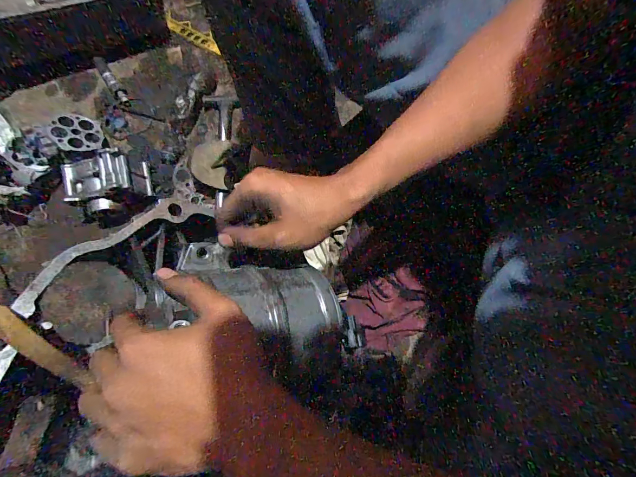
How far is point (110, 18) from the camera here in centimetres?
68.6

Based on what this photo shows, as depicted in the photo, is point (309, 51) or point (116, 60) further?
point (116, 60)

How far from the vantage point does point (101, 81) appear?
0.709 metres

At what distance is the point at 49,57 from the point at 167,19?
0.262 metres

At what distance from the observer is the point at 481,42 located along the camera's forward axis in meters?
0.289

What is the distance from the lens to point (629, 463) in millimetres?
203

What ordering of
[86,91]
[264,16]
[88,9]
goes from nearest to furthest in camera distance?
[264,16]
[88,9]
[86,91]

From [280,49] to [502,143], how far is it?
24.3 cm

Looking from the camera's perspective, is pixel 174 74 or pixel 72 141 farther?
pixel 174 74

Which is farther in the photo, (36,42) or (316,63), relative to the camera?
(36,42)

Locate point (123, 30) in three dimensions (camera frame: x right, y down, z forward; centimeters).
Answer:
(-41.5, -44.3, 70.5)

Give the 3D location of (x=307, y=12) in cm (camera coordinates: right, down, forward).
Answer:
(-1.0, -21.5, 31.4)

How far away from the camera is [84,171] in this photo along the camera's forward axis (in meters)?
0.584

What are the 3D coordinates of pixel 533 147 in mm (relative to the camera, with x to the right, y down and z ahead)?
(191, -80, 293)

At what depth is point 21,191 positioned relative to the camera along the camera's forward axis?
59.9 centimetres

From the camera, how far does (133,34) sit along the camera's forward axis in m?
0.714

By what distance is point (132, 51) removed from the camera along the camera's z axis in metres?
0.732

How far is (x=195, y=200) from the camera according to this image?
665 mm

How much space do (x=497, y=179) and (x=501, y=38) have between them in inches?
4.64

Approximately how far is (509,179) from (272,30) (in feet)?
0.910

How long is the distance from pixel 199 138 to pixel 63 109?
13.11 inches

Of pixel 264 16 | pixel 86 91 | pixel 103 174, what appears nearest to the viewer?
pixel 264 16

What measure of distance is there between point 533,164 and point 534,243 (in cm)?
7.1
